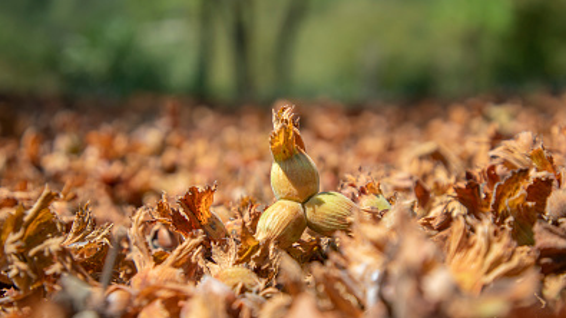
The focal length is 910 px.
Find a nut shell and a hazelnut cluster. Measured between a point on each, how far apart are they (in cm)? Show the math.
Nut shell: pixel (281, 224), depth ≈ 30.5 cm
Hazelnut cluster: pixel (298, 191), depth ≈ 31.7 cm
Gap in the image plane ≈ 1.3 cm
Depth gap = 31.7 - 30.5 = 1.2 cm
Total distance = √(gap in the image plane² + depth gap²) = √(1.3² + 1.2²) = 1.8 cm
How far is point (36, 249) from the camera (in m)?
0.286
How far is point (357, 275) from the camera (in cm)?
25.5
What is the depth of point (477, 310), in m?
0.227
